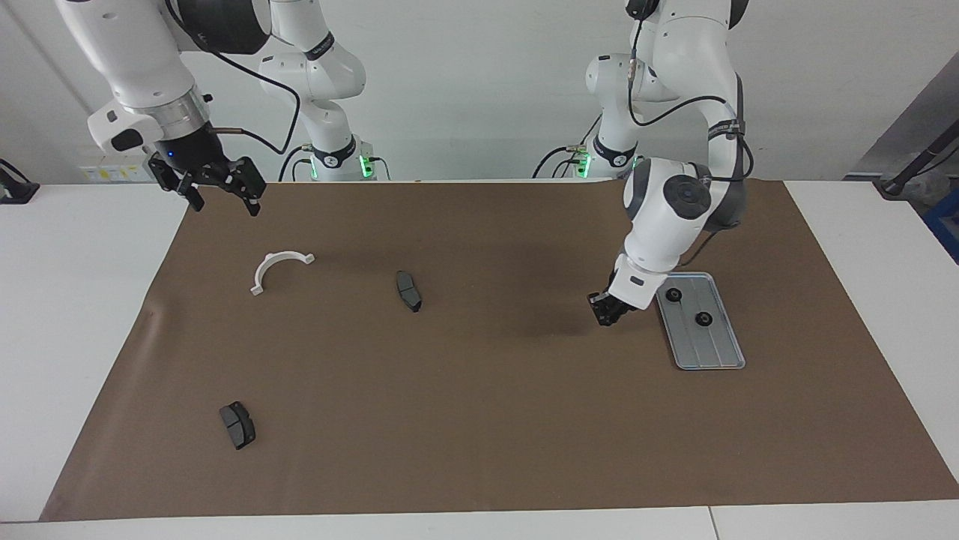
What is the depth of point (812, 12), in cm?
154.4
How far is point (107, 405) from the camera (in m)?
0.869
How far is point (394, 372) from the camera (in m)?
0.922
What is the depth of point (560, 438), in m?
0.852
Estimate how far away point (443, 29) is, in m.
1.536
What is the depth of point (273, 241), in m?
1.110
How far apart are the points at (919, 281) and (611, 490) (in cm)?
93.2
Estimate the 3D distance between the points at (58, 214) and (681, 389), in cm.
150.8
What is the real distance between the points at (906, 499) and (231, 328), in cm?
131.7
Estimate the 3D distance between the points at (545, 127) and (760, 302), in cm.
112.4
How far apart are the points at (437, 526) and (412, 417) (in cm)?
19.0
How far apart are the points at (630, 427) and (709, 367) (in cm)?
22.5
